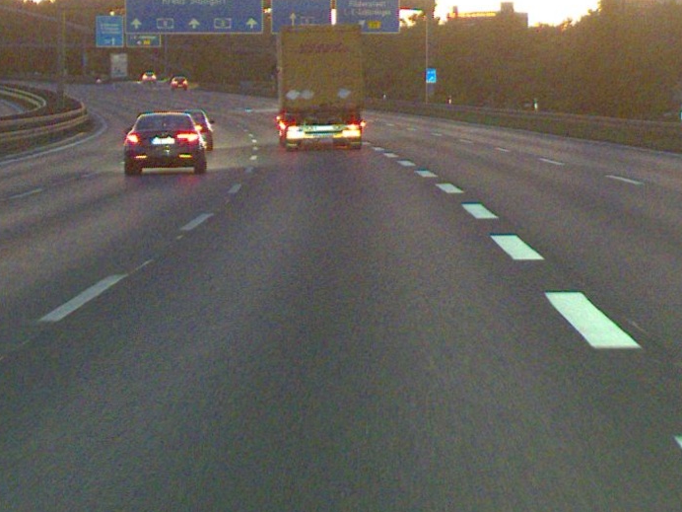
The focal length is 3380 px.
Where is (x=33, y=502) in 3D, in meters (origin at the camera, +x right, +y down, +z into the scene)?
(-1.21, 0.96, 13.32)

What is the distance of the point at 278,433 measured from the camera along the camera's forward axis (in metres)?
16.0

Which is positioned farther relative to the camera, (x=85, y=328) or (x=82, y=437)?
(x=85, y=328)

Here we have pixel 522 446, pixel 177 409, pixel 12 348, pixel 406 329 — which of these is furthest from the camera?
pixel 406 329

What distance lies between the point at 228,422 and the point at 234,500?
325cm

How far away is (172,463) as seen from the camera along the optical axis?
1479cm

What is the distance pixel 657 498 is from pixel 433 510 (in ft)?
3.24

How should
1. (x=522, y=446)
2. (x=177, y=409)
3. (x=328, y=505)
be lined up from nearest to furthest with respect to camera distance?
(x=328, y=505) → (x=522, y=446) → (x=177, y=409)

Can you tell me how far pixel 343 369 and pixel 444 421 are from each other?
3089mm

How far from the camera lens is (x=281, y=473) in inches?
565

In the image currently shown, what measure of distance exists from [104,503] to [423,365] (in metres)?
7.14

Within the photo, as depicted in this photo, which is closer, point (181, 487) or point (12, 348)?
point (181, 487)

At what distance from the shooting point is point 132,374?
19716 mm

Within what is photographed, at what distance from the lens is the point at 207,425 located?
1649cm

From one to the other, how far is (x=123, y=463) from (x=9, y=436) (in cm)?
134

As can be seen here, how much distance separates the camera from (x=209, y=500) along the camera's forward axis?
13.4 m

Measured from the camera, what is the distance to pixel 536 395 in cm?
1805

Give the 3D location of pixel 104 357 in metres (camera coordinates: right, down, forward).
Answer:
(-1.44, 0.62, 20.63)

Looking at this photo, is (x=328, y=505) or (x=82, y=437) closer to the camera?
(x=328, y=505)

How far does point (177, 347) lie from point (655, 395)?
4.53 m

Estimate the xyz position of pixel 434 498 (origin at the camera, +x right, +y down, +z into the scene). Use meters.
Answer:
(0.37, 0.95, 13.41)

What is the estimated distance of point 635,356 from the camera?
20.9m

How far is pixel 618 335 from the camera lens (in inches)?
884
